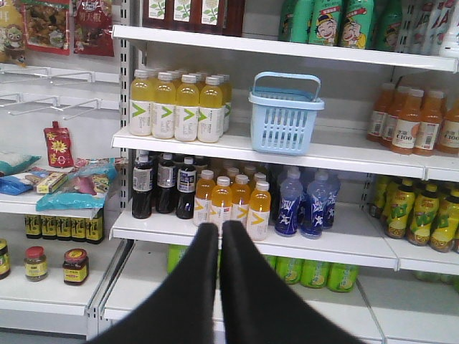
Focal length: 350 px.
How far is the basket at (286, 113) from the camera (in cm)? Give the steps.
Physical size: about 17.0 cm
Edge pixels: (252, 111), (316, 116)
Apparent size = sqrt((316 - 252)^2 + (116 - 111)^2) = 64 px
Distance from the camera = focal length * physical size / apparent size = 350 * 17.0 / 64 = 93.0 cm
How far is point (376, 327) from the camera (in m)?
1.15
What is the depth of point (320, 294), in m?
1.09
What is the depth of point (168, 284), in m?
0.08
